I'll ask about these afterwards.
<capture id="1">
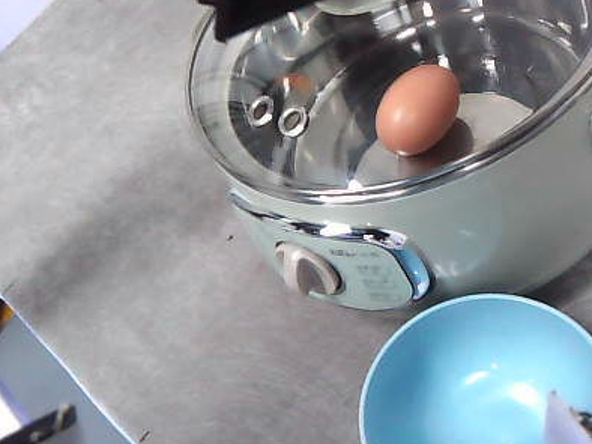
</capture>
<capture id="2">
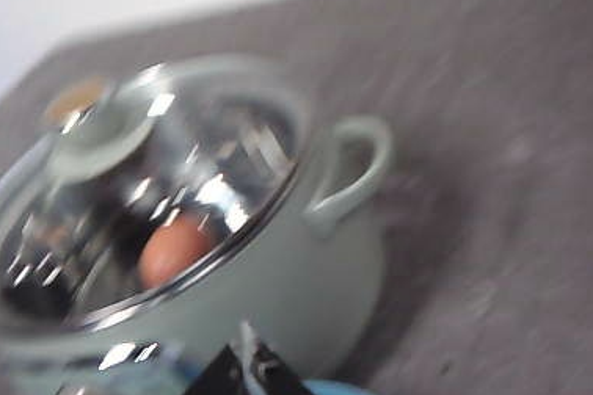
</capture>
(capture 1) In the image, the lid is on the right.
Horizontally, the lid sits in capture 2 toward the left.
